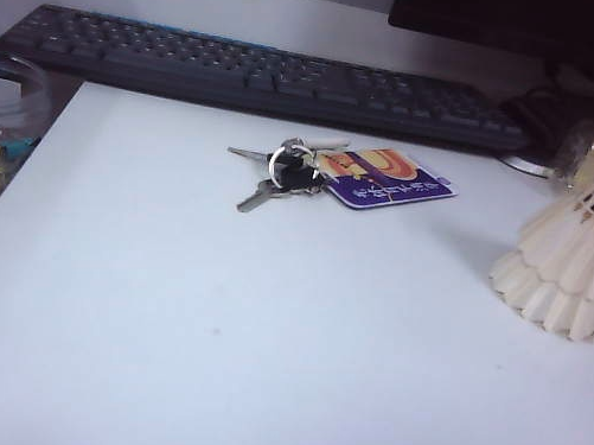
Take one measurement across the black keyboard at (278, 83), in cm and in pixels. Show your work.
Real size ≈ 46.2 cm
Opposite edges: (8, 31), (539, 134)
Size in the image = √((539 - 8)² + (134 - 31)²) = 541 px
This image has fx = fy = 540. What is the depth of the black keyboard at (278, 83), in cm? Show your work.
Distance = focal length · real size / size in the image = 540 · 46.2 / 541 = 46.1 cm
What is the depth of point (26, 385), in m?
0.200
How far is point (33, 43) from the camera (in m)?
0.422
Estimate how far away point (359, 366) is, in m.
0.242
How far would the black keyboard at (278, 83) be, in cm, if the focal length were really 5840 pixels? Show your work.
Distance = focal length · real size / size in the image = 5840 · 46.2 / 541 = 498.7 cm
